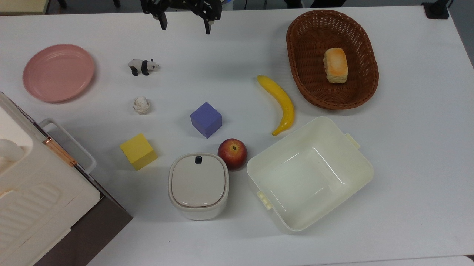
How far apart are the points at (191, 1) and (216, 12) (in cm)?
5.0
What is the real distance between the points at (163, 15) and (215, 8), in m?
0.122
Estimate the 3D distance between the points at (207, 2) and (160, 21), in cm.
12.1
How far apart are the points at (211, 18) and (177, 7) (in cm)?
6.6
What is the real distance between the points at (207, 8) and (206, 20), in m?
0.024
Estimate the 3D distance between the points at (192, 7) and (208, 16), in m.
0.036
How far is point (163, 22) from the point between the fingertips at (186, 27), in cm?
4.6
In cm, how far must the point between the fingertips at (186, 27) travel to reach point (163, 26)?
4.7
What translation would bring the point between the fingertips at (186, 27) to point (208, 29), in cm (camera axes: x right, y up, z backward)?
4.7, -0.8, 1.7
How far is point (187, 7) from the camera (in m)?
0.605
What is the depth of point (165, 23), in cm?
68.0
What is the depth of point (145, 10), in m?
0.636
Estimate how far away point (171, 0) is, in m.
0.593
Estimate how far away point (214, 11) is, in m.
0.612
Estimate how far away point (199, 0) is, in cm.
62.3
